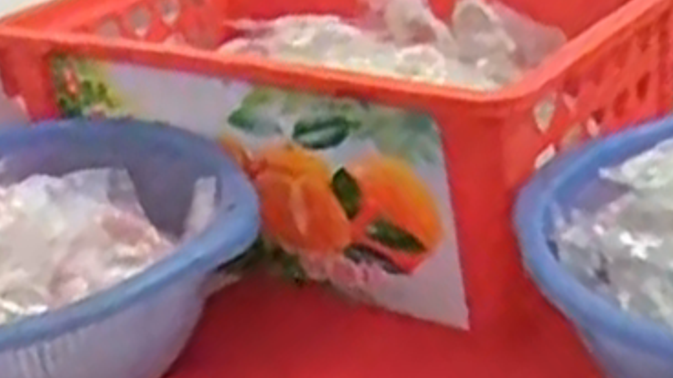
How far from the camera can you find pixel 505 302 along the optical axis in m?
0.656

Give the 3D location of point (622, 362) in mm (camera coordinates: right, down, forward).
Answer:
(114, 69, 517)

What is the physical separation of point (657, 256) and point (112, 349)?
236 mm

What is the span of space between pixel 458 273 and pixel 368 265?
0.053 metres

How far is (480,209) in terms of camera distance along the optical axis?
0.633m

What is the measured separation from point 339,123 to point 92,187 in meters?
0.130

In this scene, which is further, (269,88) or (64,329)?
(269,88)

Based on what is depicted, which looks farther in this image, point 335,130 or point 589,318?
point 335,130

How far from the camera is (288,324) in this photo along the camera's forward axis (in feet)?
2.299

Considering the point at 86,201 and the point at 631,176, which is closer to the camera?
the point at 631,176

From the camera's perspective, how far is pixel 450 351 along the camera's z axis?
67.1 centimetres

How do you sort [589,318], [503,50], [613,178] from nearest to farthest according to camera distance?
[589,318]
[613,178]
[503,50]

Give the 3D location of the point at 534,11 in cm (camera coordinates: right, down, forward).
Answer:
(11.9, -10.7, 78.8)

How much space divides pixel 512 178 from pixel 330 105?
101 mm

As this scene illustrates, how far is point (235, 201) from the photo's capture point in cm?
62.0

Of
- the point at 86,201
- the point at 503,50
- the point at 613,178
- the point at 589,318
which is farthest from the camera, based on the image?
the point at 503,50

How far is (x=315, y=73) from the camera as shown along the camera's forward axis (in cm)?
63.8

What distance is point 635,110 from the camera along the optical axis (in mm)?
742

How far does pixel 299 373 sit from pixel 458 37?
0.855ft

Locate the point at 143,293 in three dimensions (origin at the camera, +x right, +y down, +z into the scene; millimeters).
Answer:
(-83, 45, 558)

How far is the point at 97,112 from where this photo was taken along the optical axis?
29.77 inches

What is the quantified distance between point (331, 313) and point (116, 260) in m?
0.135

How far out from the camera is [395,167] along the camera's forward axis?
645 mm
